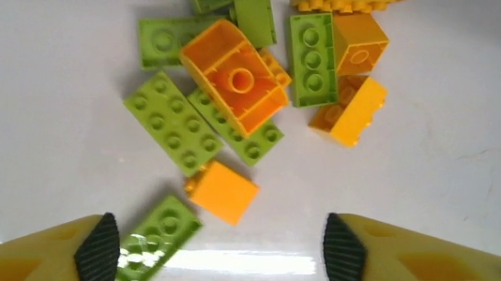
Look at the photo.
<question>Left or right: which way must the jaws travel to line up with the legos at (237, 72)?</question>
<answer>right</answer>
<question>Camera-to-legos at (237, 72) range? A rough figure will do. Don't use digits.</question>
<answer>one hundred ninety-eight millimetres</answer>
